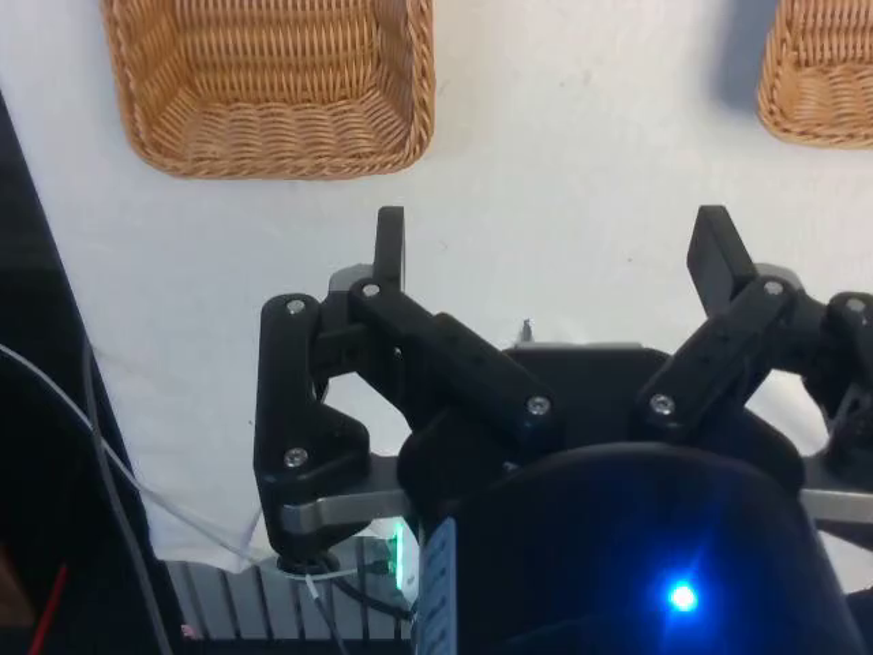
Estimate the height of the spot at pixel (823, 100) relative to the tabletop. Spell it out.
Three centimetres
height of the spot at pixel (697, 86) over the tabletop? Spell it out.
Zero centimetres
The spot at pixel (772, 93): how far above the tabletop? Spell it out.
Six centimetres
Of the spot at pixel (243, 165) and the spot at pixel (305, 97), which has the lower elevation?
The spot at pixel (305, 97)
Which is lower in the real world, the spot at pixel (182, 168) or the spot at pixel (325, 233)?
The spot at pixel (325, 233)
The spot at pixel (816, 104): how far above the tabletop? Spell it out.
Three centimetres
